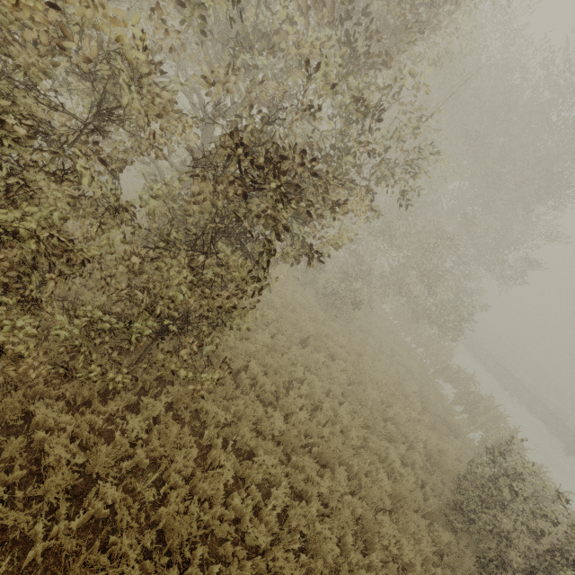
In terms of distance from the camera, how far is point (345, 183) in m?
5.44

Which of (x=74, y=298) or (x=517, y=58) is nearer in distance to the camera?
(x=74, y=298)

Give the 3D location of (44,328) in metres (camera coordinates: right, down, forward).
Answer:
(-4.89, 0.82, 5.79)

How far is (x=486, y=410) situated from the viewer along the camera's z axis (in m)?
15.7

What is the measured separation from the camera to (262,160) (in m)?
3.33

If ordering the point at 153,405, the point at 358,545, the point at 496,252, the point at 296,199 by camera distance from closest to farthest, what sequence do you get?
1. the point at 296,199
2. the point at 153,405
3. the point at 358,545
4. the point at 496,252

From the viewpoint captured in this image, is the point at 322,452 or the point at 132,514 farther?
the point at 322,452

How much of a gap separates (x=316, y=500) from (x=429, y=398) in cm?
1053

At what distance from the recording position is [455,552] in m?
7.54

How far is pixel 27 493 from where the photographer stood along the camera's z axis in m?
3.79

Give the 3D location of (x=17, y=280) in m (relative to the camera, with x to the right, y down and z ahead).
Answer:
(-3.47, -0.09, 3.70)

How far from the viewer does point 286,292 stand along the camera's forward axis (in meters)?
12.9

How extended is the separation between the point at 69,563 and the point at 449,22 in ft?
39.4

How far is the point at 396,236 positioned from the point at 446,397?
8.98 metres

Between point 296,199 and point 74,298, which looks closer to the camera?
point 296,199

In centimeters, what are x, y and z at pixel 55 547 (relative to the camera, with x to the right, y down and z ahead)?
(-301, 337, 372)

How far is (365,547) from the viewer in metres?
6.41

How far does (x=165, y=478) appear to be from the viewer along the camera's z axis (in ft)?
16.5

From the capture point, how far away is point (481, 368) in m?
31.4

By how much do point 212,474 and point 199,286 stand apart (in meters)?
3.49

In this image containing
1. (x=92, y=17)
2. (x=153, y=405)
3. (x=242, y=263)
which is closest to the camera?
(x=92, y=17)

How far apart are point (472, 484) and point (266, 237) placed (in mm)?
10545

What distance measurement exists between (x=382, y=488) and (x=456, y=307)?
11600 millimetres
